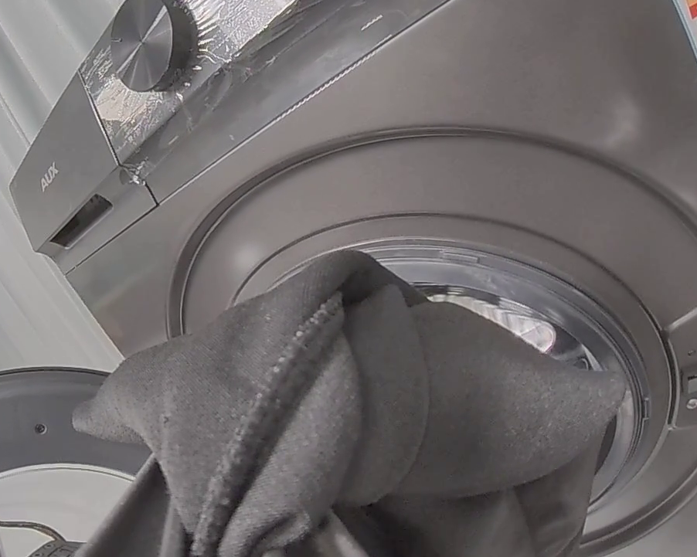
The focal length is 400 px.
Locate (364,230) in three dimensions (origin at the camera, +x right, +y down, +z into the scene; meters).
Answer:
(0.010, -0.028, 0.244)

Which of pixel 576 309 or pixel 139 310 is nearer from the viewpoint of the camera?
pixel 576 309

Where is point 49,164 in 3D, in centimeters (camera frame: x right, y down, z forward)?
(-25.8, -9.9, 27.5)

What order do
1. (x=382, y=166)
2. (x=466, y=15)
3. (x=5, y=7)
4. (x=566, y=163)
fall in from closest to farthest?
(x=466, y=15), (x=566, y=163), (x=382, y=166), (x=5, y=7)

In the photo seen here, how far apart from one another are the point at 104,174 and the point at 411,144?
0.705ft

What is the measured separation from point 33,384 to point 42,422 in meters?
0.035

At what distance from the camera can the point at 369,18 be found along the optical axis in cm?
16.4

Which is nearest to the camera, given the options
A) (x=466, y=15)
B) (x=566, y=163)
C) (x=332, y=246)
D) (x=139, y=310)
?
(x=466, y=15)

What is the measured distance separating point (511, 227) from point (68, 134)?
1.049 feet

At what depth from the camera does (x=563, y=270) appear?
0.727 ft

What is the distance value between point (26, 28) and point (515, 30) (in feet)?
3.902

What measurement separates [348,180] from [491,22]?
0.108m

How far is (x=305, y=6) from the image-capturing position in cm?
16.2

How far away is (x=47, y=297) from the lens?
4.253 ft

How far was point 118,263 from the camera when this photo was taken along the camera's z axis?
12.46 inches

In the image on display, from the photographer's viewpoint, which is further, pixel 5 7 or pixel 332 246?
pixel 5 7

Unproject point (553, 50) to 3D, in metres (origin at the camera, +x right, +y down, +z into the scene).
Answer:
(0.094, -0.092, 0.156)

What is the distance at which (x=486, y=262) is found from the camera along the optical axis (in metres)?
0.228

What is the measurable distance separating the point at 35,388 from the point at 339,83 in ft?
1.101

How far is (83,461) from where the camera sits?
29.0cm

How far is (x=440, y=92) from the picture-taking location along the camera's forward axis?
17.9cm

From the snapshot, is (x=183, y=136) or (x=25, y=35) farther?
(x=25, y=35)

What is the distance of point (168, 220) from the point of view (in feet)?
0.883
